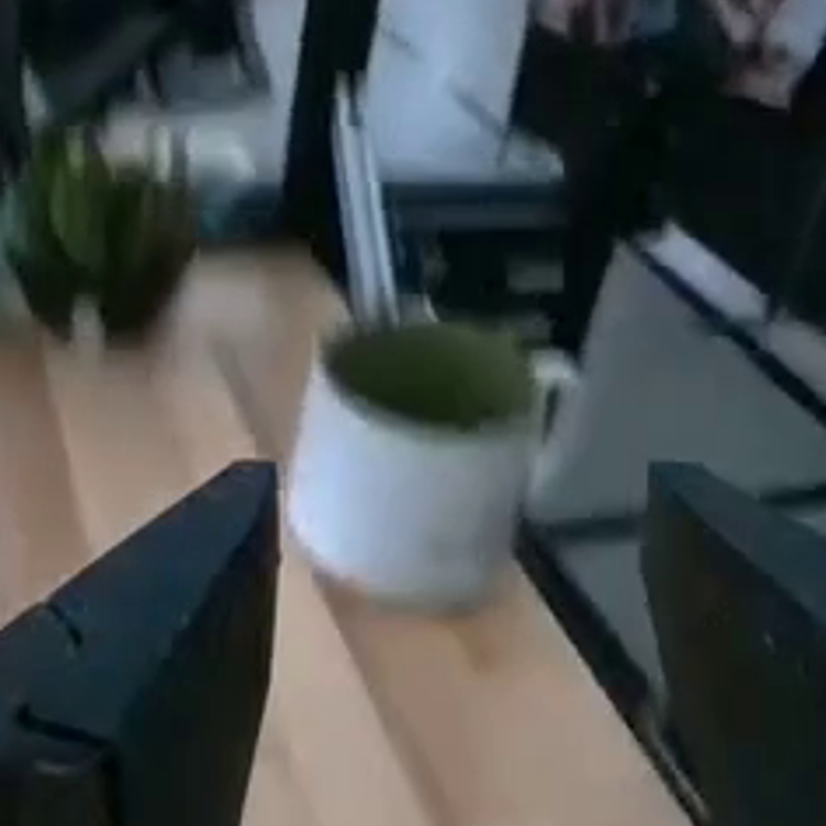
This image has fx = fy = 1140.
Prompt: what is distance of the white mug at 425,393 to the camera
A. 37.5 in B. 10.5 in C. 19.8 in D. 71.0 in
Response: C.

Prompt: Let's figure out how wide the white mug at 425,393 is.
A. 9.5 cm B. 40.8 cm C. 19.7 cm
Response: A.

